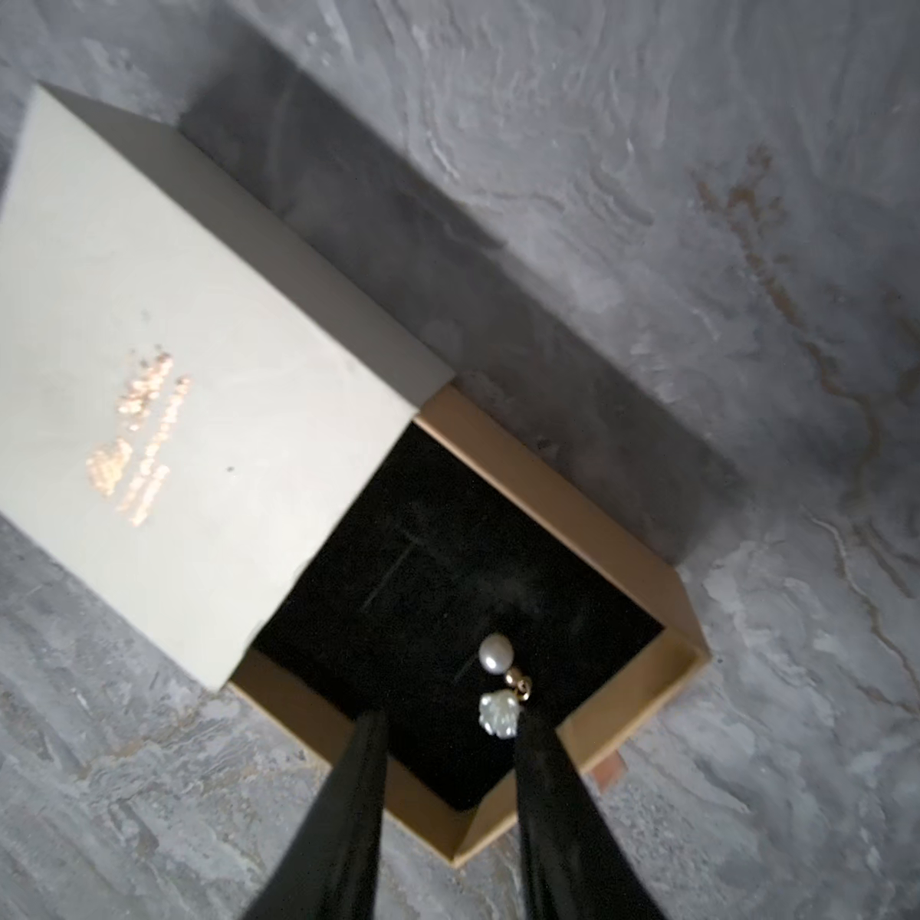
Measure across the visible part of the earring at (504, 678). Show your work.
Real span: about 2.6 cm
Endpoints: (504, 636), (506, 738)
Span in pixels = sqrt((506 - 504)^2 + (738 - 636)^2) = 102 px
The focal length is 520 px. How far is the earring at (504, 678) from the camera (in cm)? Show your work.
Distance from the camera = focal length * real span / span in pixels = 520 * 2.6 / 102 = 13.3 cm
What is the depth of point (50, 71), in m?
0.129
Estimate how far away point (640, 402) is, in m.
0.123
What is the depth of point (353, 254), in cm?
12.7
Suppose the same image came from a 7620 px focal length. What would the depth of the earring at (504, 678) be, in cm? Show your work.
Distance from the camera = focal length * real span / span in pixels = 7620 * 2.6 / 102 = 194.2 cm
